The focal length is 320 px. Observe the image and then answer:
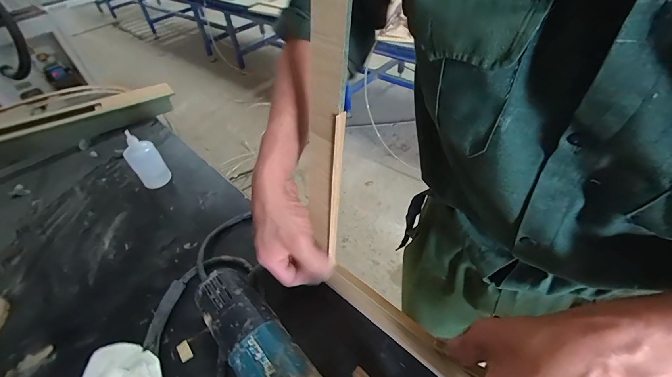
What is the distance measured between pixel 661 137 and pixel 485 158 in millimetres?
103

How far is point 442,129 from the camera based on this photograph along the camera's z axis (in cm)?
29.0

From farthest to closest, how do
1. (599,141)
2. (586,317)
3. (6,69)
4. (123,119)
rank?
(6,69)
(123,119)
(586,317)
(599,141)

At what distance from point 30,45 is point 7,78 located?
23.9 centimetres

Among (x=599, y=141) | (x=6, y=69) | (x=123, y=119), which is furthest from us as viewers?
(x=6, y=69)

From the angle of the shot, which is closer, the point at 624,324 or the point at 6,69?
the point at 624,324

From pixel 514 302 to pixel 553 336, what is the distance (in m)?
0.237

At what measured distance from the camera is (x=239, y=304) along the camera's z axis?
13.76 inches

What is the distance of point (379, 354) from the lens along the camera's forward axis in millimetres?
360

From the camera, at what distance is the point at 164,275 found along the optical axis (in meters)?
0.464

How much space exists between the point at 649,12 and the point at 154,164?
635 mm

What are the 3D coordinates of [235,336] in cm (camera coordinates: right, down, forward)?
(-10.3, 15.3, 32.7)

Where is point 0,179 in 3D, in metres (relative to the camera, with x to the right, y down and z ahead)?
(-0.724, -0.020, 0.684)

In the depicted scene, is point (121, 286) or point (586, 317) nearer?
point (586, 317)

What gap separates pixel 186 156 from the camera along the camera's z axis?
2.204 ft

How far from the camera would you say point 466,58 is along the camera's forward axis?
8.39 inches

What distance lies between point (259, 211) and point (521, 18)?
0.284 metres

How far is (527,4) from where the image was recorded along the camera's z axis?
0.185 meters

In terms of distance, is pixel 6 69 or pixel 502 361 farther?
pixel 6 69

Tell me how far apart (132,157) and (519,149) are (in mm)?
580

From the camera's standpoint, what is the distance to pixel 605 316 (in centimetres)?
22.1

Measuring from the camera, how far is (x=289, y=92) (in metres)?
0.351

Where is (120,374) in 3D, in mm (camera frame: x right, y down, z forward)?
(-231, 199, 339)
